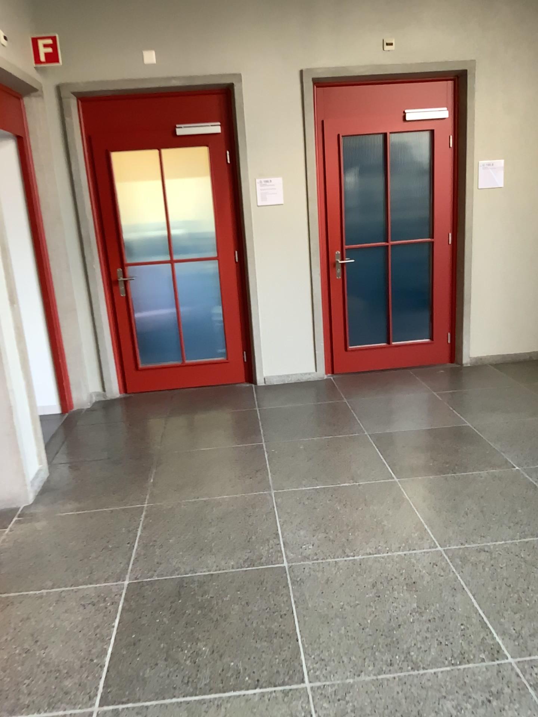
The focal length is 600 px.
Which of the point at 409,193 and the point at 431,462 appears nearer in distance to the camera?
the point at 431,462

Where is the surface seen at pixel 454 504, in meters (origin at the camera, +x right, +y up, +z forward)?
(0.92, -0.74, 3.02)

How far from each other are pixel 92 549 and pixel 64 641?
631 millimetres

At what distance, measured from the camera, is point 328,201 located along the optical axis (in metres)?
4.92

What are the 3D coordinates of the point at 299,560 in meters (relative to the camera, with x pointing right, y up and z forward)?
(0.13, -0.89, 2.63)

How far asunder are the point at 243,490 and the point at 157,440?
1023 mm

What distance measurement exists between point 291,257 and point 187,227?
88 cm

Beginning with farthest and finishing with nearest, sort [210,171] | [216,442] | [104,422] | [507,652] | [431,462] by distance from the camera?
[210,171] > [104,422] > [216,442] > [431,462] > [507,652]

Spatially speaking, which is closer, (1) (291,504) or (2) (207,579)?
(2) (207,579)

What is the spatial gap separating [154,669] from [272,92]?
4.04m

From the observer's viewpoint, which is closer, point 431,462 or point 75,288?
point 431,462

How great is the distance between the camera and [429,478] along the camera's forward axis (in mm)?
3297

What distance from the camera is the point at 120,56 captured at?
14.7 ft

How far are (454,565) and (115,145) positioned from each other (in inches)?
152

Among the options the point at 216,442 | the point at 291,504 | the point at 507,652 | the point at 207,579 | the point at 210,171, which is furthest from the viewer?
the point at 210,171

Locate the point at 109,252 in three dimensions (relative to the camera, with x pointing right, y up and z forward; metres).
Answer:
(-1.30, 0.85, 4.86)

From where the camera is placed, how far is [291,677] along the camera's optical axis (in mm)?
2004

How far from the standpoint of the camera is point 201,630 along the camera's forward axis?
7.37 ft

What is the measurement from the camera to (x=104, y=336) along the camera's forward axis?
16.4 ft

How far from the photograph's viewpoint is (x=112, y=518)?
3115 millimetres

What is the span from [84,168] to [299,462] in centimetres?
287

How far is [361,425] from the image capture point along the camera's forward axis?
13.5 feet

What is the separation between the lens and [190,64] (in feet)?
14.8
